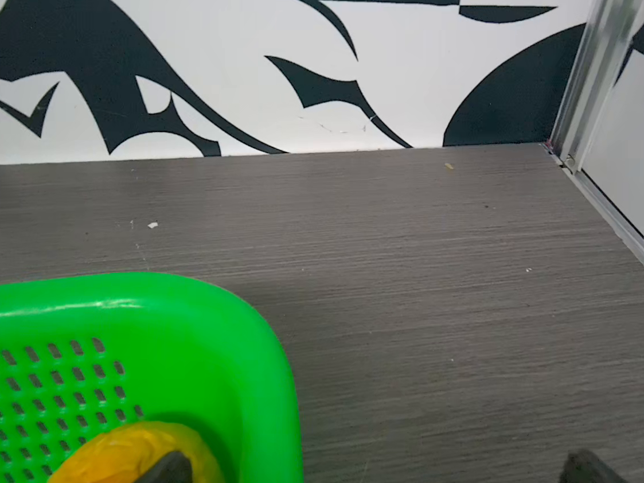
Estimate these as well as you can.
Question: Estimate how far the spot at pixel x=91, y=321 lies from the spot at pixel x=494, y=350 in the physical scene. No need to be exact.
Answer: 21 cm

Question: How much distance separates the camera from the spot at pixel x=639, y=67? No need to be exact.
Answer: 34 cm

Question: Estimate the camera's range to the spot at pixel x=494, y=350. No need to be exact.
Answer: 23 cm

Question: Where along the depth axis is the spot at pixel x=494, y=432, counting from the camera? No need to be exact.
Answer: 19 cm

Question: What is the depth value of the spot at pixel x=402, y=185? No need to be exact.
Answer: 39 cm

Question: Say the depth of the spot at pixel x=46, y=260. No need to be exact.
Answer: 35 cm

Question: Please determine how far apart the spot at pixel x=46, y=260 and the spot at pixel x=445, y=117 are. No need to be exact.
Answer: 41 cm

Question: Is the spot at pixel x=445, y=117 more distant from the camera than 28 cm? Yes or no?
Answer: Yes

